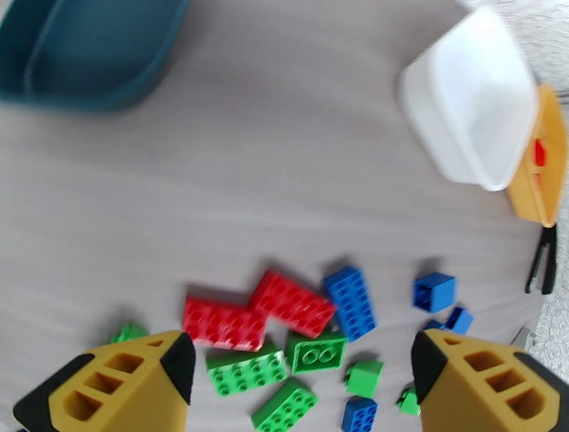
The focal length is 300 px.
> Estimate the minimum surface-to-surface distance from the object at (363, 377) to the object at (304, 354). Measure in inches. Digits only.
1.1
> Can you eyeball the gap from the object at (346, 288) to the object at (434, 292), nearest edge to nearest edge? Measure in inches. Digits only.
2.5
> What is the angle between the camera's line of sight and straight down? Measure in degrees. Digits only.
20
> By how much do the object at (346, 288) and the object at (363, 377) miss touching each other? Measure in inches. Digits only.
1.7
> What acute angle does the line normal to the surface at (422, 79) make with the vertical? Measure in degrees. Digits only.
79
